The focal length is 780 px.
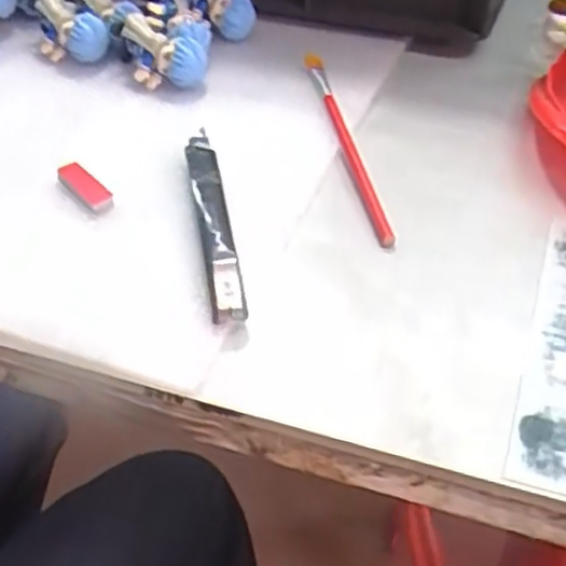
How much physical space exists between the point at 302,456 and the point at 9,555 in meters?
0.310

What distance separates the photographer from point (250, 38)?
501 millimetres

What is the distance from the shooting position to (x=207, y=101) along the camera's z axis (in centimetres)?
45.1

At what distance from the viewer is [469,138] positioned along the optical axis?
421mm

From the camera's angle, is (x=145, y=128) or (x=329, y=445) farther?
(x=145, y=128)

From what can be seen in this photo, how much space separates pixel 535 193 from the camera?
1.245 ft

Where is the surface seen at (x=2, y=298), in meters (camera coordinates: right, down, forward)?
(-0.114, 0.006, 0.329)

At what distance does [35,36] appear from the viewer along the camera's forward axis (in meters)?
0.516

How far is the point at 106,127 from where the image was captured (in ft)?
1.411

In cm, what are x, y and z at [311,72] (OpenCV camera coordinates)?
(1.7, -12.4, 45.6)

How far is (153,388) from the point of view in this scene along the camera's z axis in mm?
304

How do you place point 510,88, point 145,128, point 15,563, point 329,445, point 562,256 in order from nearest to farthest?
point 329,445 < point 562,256 < point 145,128 < point 510,88 < point 15,563

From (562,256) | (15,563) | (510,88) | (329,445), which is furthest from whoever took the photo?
(15,563)

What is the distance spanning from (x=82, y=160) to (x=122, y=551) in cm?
26.5

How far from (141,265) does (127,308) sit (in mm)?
33

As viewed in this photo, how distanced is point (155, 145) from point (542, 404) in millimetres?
240

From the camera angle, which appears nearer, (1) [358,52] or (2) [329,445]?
(2) [329,445]

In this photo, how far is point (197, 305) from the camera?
1.076 feet

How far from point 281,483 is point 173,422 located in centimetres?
80.2

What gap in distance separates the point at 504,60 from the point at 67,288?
1.043 ft

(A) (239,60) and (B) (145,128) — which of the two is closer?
(B) (145,128)

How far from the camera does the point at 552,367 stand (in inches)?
11.94

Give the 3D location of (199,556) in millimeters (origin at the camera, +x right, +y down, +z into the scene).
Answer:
(-54, 180, 527)
